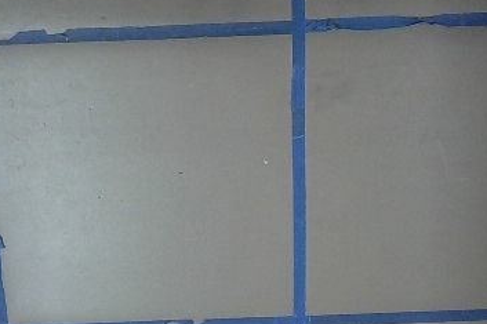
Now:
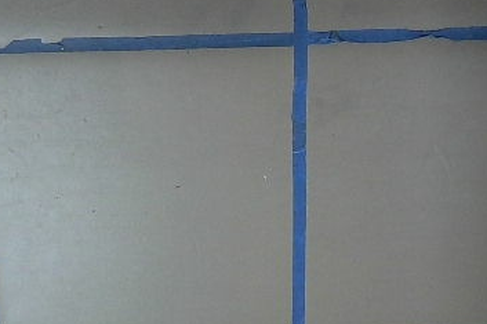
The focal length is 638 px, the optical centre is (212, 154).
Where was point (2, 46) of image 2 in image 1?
[8, 37]
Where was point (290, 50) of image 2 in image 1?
[288, 38]
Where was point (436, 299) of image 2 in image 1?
[433, 280]
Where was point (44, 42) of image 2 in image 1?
[49, 33]
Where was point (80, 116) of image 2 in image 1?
[85, 105]
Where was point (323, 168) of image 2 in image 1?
[322, 153]
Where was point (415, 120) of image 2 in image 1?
[411, 105]
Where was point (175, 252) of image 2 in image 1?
[179, 237]
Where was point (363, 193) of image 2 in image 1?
[361, 177]
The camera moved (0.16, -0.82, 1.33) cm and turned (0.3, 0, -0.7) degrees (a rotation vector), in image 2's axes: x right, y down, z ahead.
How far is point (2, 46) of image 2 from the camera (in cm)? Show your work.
Same point in image 1: (8, 37)
Lens distortion: small
With the camera's turn undone = (8, 37) rotated by (-0.3, 0, 0.7) degrees = (10, 38)
Parallax in x = 10 − 2 = 8 px, too small to triangulate
Depth by eye ≈ 47.3 cm
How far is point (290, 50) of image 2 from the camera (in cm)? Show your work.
Same point in image 1: (288, 38)
Lens distortion: small
With the camera's turn undone = (288, 38) rotated by (-0.3, 0, 0.7) degrees = (289, 42)
Parallax in y = 42 − 50 = -8 px, too small to triangulate
Depth by eye ≈ 47.4 cm
